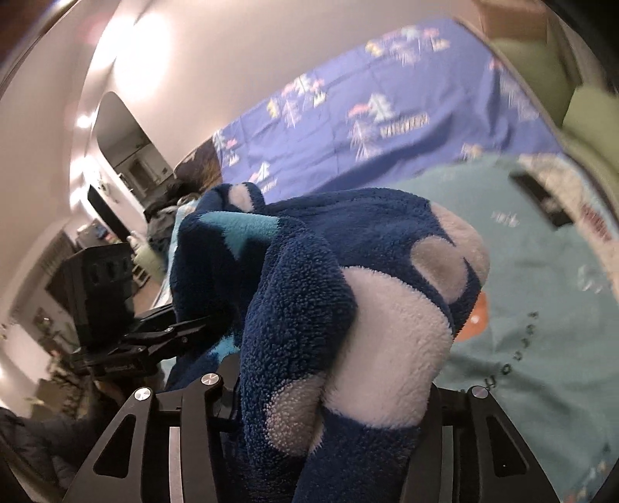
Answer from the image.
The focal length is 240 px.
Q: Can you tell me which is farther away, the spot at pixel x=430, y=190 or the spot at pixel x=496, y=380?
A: the spot at pixel x=430, y=190
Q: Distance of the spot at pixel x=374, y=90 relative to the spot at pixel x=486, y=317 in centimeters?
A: 90 cm
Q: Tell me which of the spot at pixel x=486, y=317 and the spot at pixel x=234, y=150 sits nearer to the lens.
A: the spot at pixel x=486, y=317
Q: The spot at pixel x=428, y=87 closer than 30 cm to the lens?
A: no
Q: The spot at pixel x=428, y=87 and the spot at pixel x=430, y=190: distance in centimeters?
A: 57 cm
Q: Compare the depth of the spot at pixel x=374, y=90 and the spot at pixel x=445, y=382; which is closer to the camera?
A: the spot at pixel x=445, y=382
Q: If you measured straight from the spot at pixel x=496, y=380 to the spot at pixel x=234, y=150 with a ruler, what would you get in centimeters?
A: 141 cm
